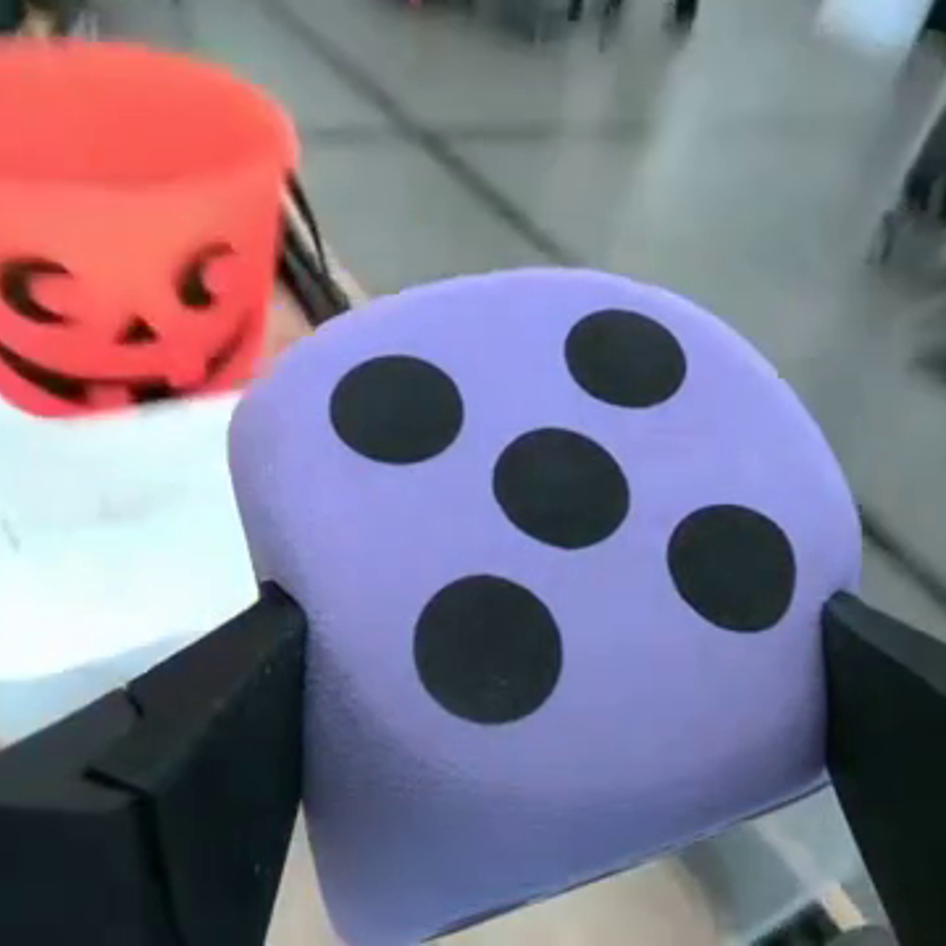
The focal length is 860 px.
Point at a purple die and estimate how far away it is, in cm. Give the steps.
Pixel: (550, 513)
Edges: (497, 273), (623, 864)
Size in pixels = √((623 - 497)² + (864 - 273)²) = 604 px
Actual size ≈ 7.5 cm
Depth = focal length · actual size / size in pixels = 860 · 7.5 / 604 = 10.7 cm
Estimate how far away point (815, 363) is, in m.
2.352
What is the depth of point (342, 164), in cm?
284.0
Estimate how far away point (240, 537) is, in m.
0.377
